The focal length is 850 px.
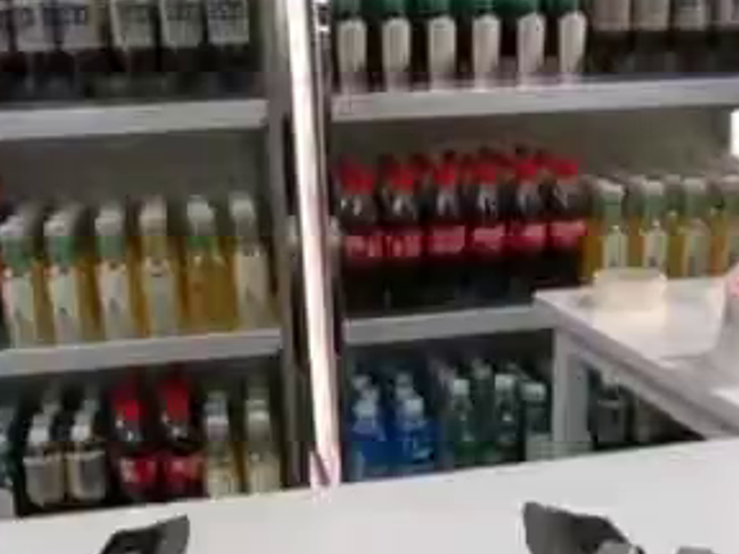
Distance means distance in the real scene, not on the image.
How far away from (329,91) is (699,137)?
96.4cm

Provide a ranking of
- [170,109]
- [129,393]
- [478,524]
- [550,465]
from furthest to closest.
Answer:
[129,393]
[170,109]
[550,465]
[478,524]

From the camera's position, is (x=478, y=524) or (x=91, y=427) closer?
(x=478, y=524)

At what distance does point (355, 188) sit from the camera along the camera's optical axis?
1.415 meters

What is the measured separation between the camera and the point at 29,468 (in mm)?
1319

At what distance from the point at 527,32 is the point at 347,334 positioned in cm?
56.8

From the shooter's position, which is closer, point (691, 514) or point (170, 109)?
point (691, 514)

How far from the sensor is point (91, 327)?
4.371 feet

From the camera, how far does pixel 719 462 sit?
65.5 cm

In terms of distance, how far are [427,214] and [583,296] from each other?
314mm

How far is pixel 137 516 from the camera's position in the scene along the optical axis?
58.6cm

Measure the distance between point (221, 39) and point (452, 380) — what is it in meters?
0.671

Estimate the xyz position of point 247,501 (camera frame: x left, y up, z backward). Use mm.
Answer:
(90, -165, -610)

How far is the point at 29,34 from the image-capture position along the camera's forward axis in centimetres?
128.8

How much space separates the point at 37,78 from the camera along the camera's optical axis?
1.311 m

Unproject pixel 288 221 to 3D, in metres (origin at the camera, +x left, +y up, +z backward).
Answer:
(0.119, 0.078, -1.251)

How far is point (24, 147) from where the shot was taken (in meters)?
1.566

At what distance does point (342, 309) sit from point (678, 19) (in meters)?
0.746

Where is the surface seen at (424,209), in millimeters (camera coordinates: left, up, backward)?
(-90, 110, -1428)

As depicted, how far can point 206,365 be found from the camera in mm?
1555

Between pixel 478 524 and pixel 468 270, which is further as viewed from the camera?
pixel 468 270

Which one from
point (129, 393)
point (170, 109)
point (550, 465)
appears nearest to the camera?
point (550, 465)

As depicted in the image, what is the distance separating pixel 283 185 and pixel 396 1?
37.4 cm
